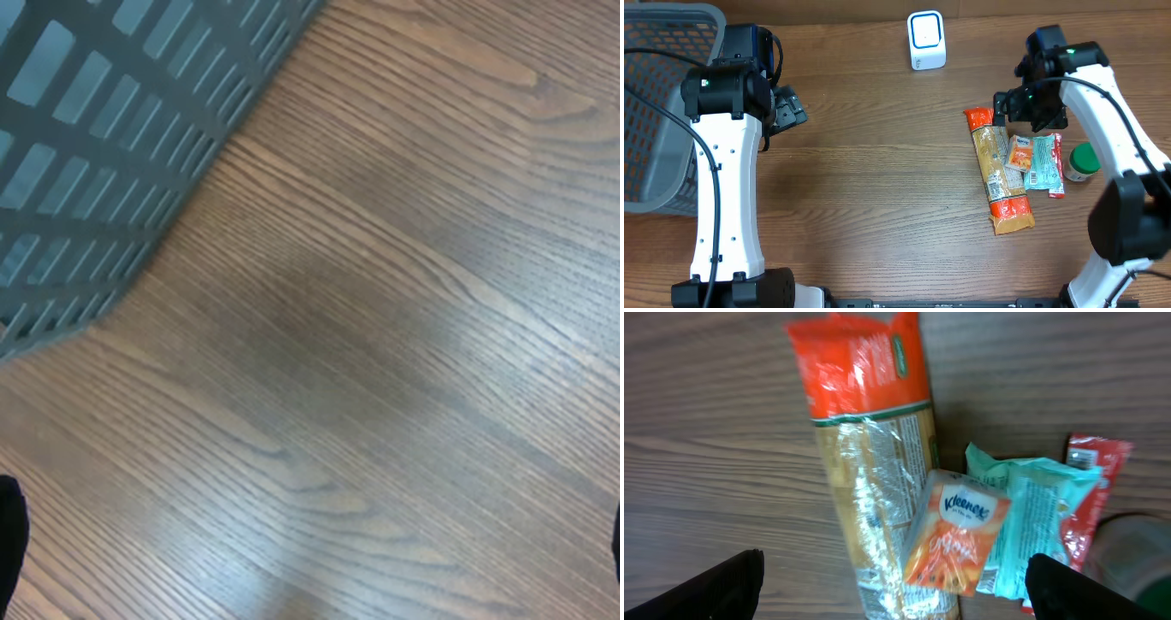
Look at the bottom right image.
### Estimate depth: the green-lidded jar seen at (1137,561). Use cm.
16.1 centimetres from the camera.

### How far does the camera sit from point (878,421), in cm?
Roughly 17.0 centimetres.

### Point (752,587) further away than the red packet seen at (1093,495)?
no

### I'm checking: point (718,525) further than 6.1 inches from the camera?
yes

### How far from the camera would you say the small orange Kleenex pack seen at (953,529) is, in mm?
Estimated at 170 millimetres.

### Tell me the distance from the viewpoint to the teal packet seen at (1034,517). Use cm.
Approximately 18.0 centimetres.

